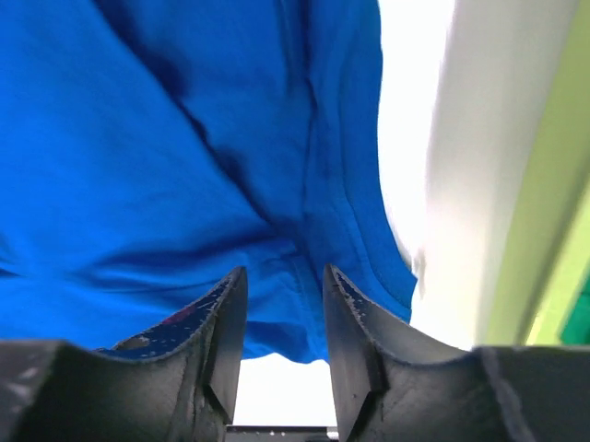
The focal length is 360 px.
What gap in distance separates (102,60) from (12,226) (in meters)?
0.118

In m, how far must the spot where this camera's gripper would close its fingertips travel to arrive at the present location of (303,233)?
0.045

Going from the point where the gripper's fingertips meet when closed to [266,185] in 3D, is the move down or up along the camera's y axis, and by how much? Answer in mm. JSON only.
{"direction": "up", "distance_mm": 39}

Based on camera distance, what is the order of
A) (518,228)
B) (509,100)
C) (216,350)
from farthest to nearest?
1. (518,228)
2. (509,100)
3. (216,350)

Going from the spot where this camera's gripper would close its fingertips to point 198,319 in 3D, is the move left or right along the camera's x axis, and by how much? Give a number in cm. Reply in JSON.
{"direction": "left", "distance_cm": 2.0}

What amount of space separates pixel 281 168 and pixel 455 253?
0.103 m

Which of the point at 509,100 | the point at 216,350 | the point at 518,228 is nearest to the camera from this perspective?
the point at 216,350

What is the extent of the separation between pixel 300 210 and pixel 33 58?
0.132 meters

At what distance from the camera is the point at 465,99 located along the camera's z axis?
0.486 ft

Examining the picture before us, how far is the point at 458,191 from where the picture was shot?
6.74 inches

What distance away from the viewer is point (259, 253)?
0.647 ft

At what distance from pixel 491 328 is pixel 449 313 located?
2.7cm

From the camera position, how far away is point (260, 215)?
18.6 cm

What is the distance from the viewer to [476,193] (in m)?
0.171

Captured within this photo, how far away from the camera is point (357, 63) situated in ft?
0.460

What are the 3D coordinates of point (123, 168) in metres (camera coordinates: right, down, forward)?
(-0.084, -0.027, 0.176)

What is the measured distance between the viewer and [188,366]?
6.0 cm

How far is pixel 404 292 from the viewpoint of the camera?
0.208m

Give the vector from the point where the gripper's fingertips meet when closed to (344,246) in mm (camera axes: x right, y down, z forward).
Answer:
(30, -8, 44)

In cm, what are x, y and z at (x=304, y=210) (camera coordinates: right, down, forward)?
(0.5, -0.7, 18.2)

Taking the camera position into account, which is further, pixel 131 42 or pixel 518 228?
pixel 518 228

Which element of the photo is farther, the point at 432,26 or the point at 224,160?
the point at 224,160

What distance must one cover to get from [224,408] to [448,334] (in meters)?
0.177

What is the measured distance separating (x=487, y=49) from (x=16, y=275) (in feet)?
0.896

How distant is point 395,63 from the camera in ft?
0.469

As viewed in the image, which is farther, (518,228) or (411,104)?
(518,228)

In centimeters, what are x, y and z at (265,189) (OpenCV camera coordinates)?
(-1.4, -1.7, 17.7)
